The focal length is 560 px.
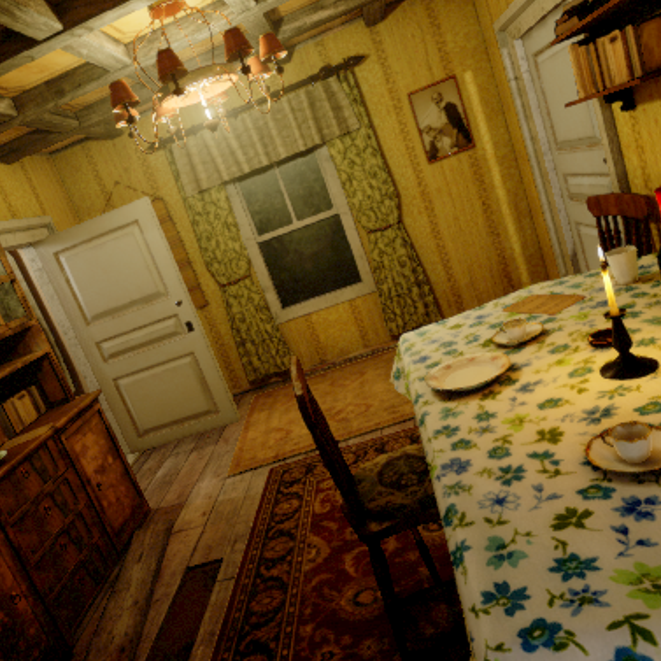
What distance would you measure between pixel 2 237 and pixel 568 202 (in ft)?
14.2

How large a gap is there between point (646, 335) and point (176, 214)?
4475 mm

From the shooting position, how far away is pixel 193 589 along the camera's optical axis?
2911 mm

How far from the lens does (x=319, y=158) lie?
5259mm

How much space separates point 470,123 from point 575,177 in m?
1.33

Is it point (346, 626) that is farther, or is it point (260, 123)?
point (260, 123)

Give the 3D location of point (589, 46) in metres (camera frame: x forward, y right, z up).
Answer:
(2.52, 1.11, 1.23)

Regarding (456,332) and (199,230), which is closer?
(456,332)

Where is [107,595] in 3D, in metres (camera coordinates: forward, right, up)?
(3.08, -1.27, -1.50)

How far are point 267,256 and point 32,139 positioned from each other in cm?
228

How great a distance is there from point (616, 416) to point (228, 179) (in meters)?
4.29

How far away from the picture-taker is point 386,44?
4.93 m

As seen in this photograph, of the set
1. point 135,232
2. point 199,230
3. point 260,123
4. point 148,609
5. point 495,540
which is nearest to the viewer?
point 495,540

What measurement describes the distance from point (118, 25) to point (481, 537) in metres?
3.27

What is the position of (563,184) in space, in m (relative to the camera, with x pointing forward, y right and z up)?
(4.34, 1.73, 1.09)

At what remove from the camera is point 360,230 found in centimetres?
536

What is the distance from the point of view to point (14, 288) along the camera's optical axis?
11.3 ft

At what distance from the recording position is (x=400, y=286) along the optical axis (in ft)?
17.7

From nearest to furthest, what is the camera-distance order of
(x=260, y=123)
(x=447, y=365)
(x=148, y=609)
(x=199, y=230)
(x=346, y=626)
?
1. (x=447, y=365)
2. (x=346, y=626)
3. (x=148, y=609)
4. (x=260, y=123)
5. (x=199, y=230)

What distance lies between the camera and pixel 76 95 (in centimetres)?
359

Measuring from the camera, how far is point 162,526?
355 centimetres

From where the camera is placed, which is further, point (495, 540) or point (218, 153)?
point (218, 153)

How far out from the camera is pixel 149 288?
4.71 m
